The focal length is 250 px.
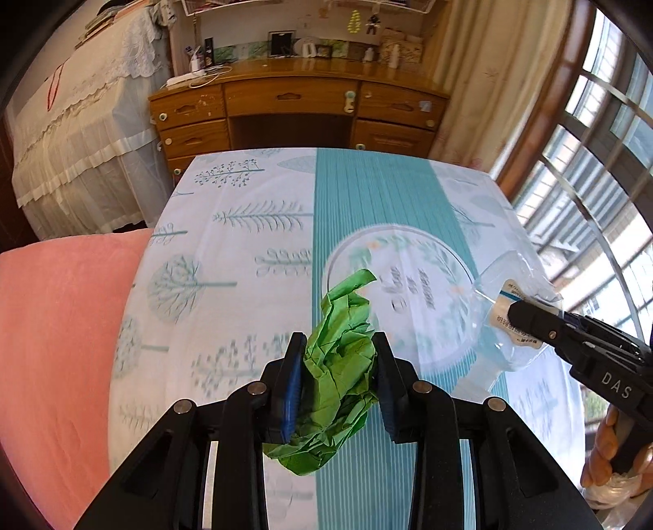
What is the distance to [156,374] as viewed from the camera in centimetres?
20.8

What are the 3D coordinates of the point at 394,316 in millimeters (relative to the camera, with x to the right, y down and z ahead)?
(64, 41, 275)

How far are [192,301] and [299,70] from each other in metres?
0.881

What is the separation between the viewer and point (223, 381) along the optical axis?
0.219 m

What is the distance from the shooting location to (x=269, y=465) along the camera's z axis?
7.13 inches

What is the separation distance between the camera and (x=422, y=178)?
42.4 cm

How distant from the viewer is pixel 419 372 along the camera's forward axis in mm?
243

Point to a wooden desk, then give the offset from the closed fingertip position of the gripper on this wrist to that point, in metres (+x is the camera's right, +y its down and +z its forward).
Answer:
(294,98), offset (-0.157, -0.690, 0.593)

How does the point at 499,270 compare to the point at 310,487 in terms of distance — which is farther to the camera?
the point at 310,487

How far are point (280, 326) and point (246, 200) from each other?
0.209m

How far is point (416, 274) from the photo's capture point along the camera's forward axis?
0.308 m

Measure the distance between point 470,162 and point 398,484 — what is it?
2.736 feet

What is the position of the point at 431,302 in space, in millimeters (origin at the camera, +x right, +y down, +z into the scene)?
(113, 28, 288)

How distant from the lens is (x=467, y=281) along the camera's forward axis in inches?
12.24

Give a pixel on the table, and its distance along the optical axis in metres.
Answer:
(229,245), 0.305 metres

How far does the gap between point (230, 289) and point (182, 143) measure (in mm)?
975

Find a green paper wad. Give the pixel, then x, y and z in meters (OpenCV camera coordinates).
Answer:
[339, 367], at (0.001, 0.035, 0.097)

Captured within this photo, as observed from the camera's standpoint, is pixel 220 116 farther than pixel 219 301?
Yes

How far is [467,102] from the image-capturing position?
592 millimetres
